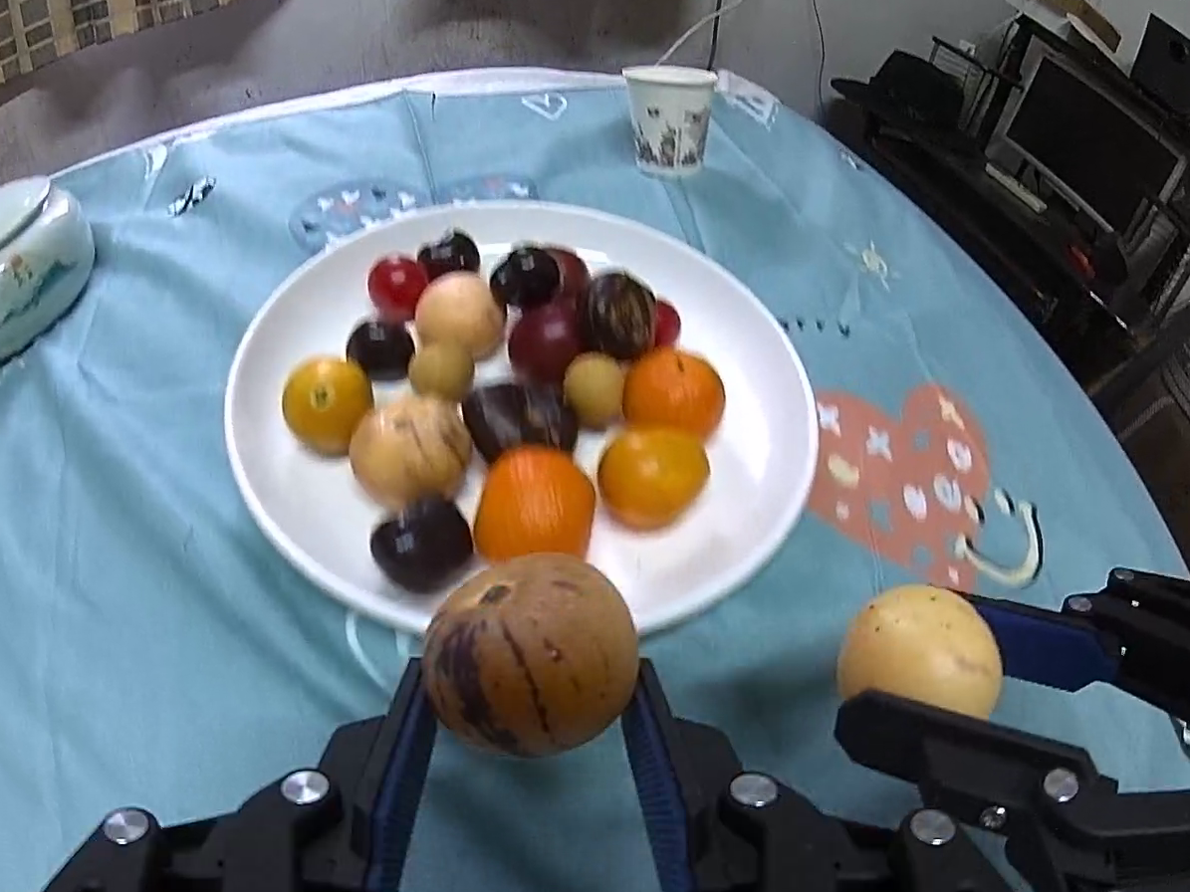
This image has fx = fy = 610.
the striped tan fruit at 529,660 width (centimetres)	4
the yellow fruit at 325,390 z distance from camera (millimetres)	219
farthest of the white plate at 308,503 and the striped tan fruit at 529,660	white plate
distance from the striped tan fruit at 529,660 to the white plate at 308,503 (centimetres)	16
